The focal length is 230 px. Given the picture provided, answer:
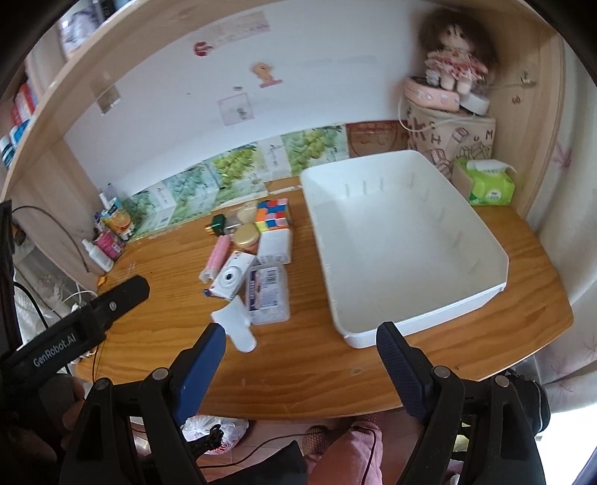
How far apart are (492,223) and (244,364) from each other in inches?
20.80

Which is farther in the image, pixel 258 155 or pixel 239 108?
pixel 258 155

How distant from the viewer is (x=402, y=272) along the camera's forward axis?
33.8 centimetres

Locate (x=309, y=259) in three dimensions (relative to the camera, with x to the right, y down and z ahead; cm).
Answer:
(1.1, -0.8, 39.4)

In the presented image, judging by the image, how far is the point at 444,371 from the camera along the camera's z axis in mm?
69

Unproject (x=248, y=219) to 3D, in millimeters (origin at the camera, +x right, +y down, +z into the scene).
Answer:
(-106, -86, 438)

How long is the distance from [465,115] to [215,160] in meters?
0.612

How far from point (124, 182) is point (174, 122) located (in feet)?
0.912

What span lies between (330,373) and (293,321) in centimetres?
9.4

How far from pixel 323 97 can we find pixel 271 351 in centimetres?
52.2

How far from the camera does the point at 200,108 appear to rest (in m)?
0.414

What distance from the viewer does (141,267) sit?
0.497 m

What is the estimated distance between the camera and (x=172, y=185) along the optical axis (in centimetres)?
57.4

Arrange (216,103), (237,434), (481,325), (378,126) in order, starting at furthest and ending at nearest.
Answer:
(237,434) > (378,126) > (216,103) > (481,325)

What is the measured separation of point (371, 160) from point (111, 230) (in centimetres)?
75.8

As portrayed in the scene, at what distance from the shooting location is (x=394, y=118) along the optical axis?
0.460 meters

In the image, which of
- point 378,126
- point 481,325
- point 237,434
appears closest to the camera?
point 481,325

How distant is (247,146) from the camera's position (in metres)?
0.516

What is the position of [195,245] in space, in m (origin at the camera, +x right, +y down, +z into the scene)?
(-0.245, -0.042, 0.488)

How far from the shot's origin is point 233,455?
0.756 m

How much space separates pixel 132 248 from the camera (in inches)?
22.25

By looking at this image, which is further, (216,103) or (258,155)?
(258,155)
